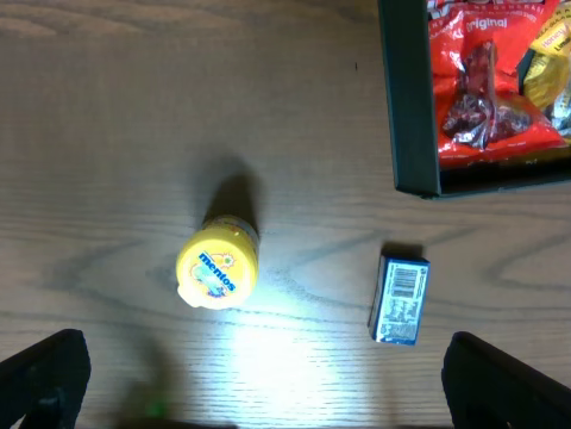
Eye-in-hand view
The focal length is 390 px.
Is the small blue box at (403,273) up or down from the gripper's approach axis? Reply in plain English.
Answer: To aim directly at the small blue box at (403,273), the end effector must shift, in its own frame, down.
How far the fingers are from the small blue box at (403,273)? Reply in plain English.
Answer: The small blue box at (403,273) sits 10.5 in from the gripper's fingertips.
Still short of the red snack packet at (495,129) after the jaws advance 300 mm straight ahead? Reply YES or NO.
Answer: NO
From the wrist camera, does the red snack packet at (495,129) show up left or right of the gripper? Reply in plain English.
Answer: To grasp the red snack packet at (495,129), the jaws have to slide right.
